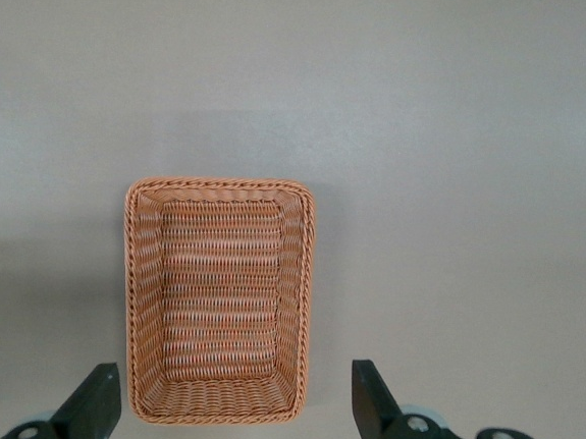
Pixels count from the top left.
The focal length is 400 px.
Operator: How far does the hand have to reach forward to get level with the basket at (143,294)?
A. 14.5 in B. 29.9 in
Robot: A
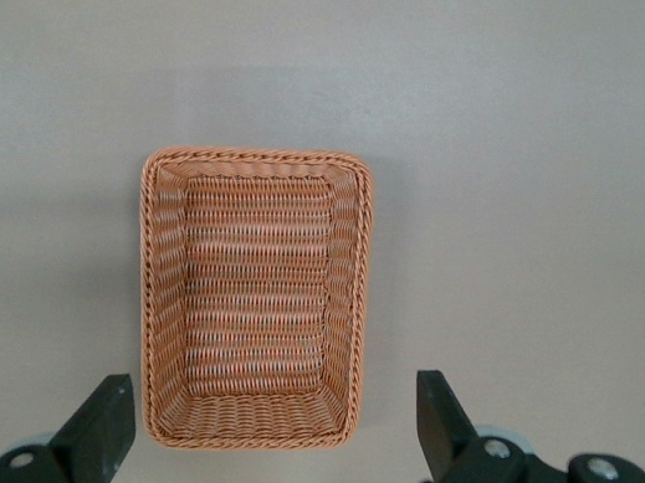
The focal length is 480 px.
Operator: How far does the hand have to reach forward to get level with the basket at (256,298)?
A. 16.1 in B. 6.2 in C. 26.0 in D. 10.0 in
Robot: A
